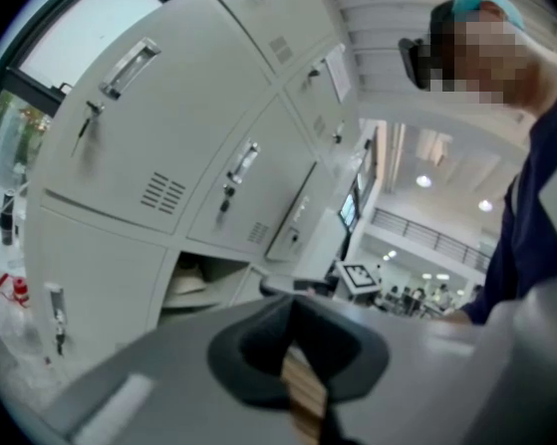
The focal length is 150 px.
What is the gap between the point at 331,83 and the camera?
1.404 feet

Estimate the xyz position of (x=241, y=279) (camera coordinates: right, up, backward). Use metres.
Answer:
(-0.136, -0.208, -0.527)

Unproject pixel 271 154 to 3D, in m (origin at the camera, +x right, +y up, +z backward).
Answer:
(-0.021, 0.186, -0.390)

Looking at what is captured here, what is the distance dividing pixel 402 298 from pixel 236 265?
16.835 ft

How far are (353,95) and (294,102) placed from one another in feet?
1.576

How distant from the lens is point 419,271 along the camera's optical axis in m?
4.269

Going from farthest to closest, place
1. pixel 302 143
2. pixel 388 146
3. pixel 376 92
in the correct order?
pixel 388 146
pixel 376 92
pixel 302 143

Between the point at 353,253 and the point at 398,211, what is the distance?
2562 mm

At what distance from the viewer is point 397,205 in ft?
16.247

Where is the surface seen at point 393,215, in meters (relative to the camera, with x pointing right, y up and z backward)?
(4.526, 0.269, -4.985)

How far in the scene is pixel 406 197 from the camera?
4.789m

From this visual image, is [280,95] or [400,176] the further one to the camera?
[400,176]

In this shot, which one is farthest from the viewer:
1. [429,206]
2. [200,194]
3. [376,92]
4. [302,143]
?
[429,206]

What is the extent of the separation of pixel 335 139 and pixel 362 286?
0.626 metres

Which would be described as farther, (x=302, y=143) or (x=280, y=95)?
(x=302, y=143)

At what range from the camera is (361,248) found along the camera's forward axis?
575.1 cm

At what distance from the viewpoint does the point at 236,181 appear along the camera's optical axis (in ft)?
1.139

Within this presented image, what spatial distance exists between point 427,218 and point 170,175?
7005 mm

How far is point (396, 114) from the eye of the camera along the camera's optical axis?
1054 millimetres

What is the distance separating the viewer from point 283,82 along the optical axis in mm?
308

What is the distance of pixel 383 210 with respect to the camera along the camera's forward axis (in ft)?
17.220

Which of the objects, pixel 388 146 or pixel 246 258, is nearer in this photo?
pixel 246 258

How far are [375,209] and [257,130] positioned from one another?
6529 millimetres
